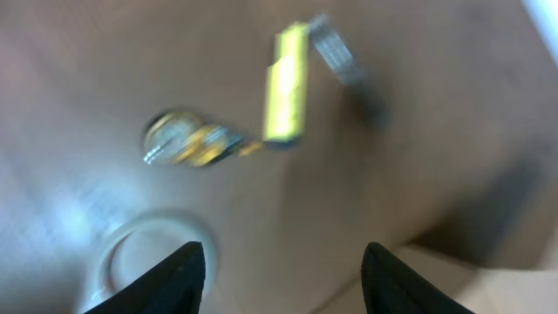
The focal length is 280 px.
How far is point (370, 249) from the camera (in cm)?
8.9
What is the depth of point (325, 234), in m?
0.286
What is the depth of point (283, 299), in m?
0.273
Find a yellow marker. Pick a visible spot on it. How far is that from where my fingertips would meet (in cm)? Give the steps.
Where the fingertips would meet: pixel (278, 257), depth: about 9.5 cm
Yellow marker: pixel (285, 97), depth: about 27.8 cm
Forward = object depth - fingertip depth = 27.8 - 9.5 = 18.3 cm
Right of the fingertips: about 0.5 cm
Down from the fingertips: about -9.3 cm
Straight-line distance = sqrt(forward^2 + right^2 + down^2) = sqrt(18.3^2 + 0.5^2 + (-9.3)^2) = 20.5 cm
